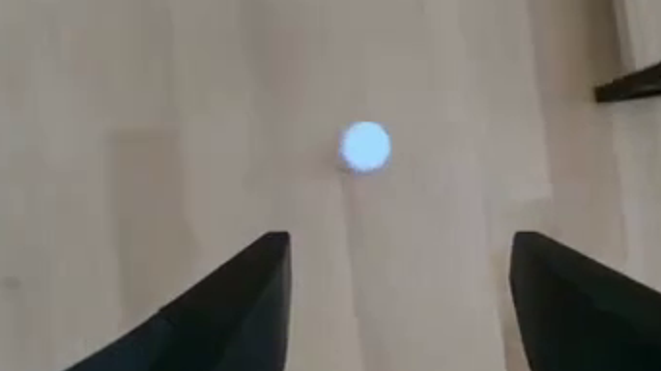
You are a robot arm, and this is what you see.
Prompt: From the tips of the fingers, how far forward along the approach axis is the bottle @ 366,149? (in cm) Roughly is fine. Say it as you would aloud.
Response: twenty-two centimetres

